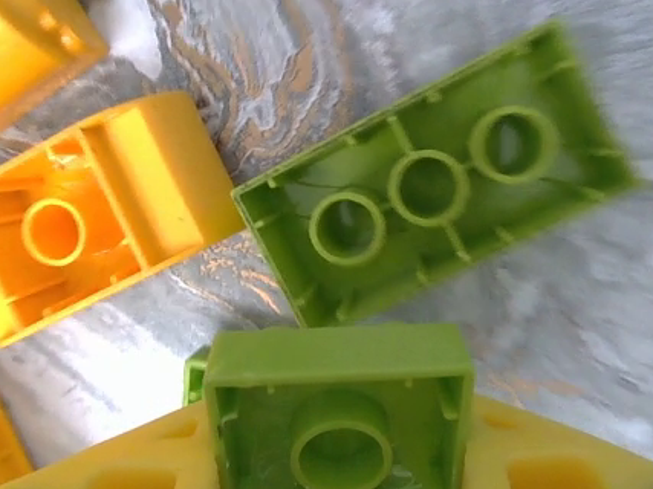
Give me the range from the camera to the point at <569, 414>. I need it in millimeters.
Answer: 128
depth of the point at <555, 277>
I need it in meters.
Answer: 0.124
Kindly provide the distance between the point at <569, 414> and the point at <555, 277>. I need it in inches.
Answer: 1.2
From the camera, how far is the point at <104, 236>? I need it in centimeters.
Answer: 11.9
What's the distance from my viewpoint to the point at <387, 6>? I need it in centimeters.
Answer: 12.0
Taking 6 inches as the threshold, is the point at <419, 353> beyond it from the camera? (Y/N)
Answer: N
